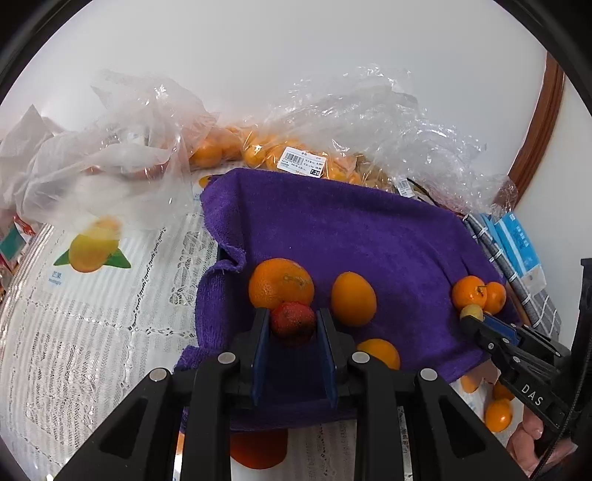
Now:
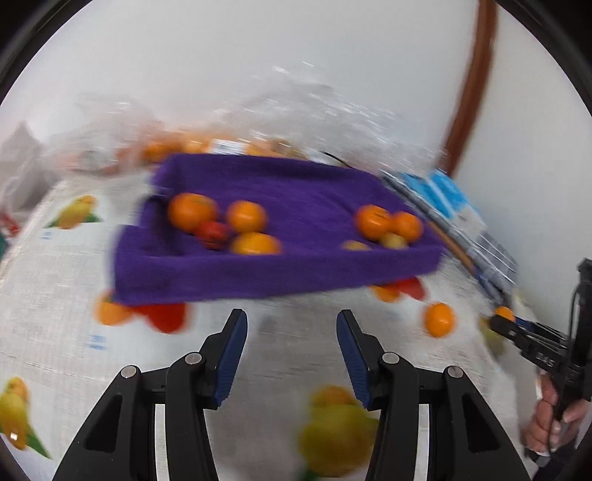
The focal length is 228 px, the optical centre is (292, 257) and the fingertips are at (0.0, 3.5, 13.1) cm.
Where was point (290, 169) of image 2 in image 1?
[376, 203]
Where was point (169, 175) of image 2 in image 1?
[233, 211]
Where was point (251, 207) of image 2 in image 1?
[359, 286]
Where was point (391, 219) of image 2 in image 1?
[485, 293]
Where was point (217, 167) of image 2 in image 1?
[293, 193]
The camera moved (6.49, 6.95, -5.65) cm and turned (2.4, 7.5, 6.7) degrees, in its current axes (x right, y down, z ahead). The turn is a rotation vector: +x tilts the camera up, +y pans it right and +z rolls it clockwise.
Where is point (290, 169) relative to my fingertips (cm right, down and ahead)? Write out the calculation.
Match in image 1: (376, 203)
Lens distortion: too large to triangulate
Depth: about 32.8 cm
Right of the camera: about -0.3 cm
Down from the camera: about -13.2 cm
From the fingertips = (right, down, depth) - fingertips = (-0.3, -13.2, 32.8) - (0.0, 3.5, 13.1) = (-0.3, -16.7, 19.7) cm
Between the fingers? no
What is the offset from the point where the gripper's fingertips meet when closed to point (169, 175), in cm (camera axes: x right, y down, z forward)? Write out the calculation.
Match in image 1: (233, 211)
Lens distortion: too large to triangulate
Depth: about 22.1 cm
Right of the camera: about -14.0 cm
Down from the camera: about -9.3 cm
From the fingertips = (right, down, depth) - fingertips = (-14.0, -9.3, 22.1) - (0.0, 3.5, 13.1) = (-14.0, -12.8, 9.0) cm
Between the fingers? no
